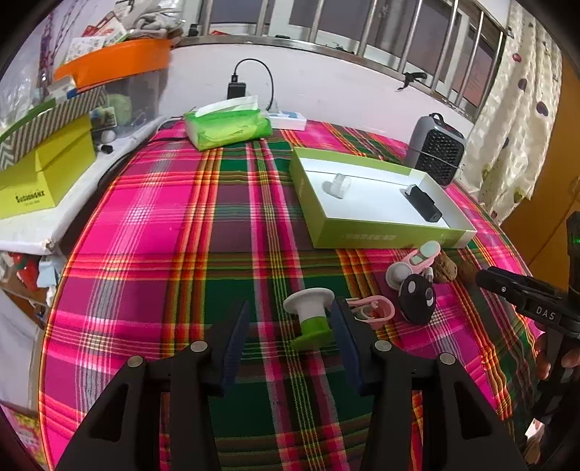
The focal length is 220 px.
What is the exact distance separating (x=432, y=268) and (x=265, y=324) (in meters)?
0.174

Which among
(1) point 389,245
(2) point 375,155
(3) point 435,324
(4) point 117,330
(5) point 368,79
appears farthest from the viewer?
(5) point 368,79

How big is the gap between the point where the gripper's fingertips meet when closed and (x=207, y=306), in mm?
59

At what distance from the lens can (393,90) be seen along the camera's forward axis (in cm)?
48.7

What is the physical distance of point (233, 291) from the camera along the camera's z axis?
15.8cm

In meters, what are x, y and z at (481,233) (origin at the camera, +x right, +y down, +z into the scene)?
(0.359, -0.024, 0.302)

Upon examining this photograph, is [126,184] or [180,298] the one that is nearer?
[180,298]

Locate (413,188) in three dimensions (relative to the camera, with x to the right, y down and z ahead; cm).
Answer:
(18.5, -8.7, 29.2)

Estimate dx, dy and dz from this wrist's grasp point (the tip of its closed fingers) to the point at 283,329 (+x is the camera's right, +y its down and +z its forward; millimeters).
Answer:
(-4, 21, 14)

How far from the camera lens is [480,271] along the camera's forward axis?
16.7 centimetres

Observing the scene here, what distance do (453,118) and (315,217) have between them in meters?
0.787

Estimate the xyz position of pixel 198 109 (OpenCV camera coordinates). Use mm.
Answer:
(-142, -212, 279)

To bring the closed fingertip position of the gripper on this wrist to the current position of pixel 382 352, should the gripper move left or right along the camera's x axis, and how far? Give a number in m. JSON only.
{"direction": "right", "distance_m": 0.034}

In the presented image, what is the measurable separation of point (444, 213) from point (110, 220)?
1.462ft

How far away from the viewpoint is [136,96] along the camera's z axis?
0.309 meters

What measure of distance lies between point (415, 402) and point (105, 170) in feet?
1.550

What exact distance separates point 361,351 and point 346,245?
0.133 m

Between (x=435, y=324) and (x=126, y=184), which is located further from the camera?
(x=126, y=184)

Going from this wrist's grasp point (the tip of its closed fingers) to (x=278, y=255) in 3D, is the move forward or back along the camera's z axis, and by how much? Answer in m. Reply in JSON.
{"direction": "forward", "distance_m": 0.057}

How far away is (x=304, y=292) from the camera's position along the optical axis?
0.417ft

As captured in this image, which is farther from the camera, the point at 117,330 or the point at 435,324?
the point at 435,324

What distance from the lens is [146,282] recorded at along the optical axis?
0.146 m

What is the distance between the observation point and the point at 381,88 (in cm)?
48.6

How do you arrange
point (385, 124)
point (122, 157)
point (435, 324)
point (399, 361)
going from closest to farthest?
point (399, 361) → point (435, 324) → point (122, 157) → point (385, 124)

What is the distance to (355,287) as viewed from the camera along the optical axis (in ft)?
0.582

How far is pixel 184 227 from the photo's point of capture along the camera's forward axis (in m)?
0.190

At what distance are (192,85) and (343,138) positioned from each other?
415mm
